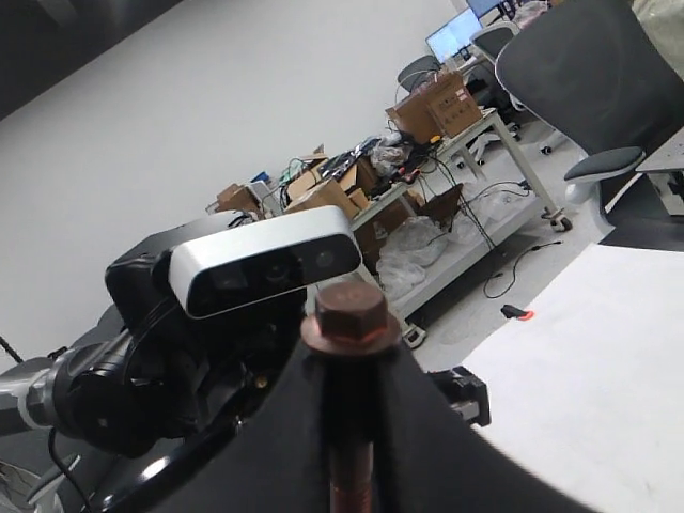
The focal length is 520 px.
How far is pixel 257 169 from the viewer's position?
2410mm

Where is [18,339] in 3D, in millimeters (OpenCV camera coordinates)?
(-1423, 454, 2254)

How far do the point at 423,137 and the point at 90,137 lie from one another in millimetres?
1500

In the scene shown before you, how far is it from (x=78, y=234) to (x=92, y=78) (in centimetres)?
66.8

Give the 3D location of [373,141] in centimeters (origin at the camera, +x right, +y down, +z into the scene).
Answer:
(7.0, -28.3, 160.9)

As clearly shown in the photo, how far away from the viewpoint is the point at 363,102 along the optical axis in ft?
8.174

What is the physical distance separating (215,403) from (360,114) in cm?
234.7

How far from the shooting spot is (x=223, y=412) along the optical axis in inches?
9.18

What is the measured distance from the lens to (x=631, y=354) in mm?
520

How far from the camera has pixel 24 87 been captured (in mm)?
2152

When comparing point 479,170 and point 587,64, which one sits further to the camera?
point 479,170

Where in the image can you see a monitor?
[464, 32]

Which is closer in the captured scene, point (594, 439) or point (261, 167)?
point (594, 439)

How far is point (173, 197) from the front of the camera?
234.9 centimetres

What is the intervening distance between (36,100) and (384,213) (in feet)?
5.149

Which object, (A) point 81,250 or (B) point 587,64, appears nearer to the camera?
(B) point 587,64

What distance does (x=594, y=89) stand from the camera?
111.7cm

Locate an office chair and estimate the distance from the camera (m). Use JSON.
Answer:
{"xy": [599, 96], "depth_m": 1.115}

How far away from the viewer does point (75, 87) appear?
221.9 cm
